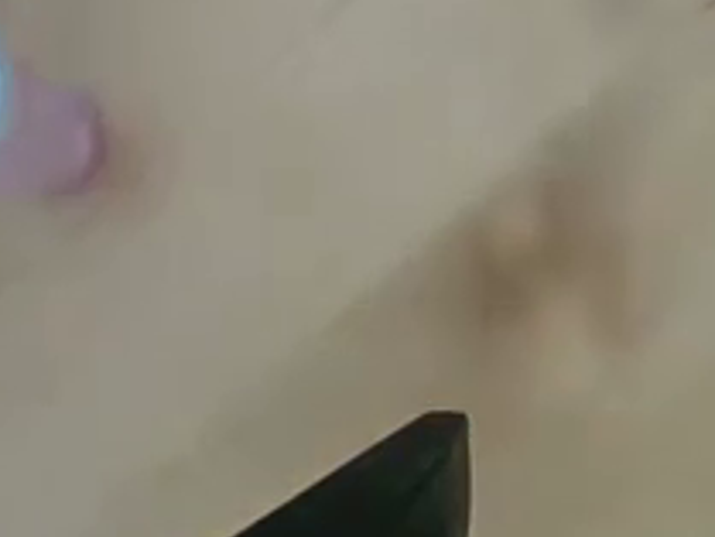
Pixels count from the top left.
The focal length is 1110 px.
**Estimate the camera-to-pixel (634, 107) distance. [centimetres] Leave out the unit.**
23.4

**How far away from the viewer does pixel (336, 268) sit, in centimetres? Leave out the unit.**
23.8

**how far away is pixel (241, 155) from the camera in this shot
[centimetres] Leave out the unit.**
23.9

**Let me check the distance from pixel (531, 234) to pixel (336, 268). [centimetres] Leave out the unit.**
4.2

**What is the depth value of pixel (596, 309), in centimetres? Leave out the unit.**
23.4

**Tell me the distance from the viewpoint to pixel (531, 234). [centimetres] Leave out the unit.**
23.5

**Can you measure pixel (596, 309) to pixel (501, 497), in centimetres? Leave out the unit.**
4.5

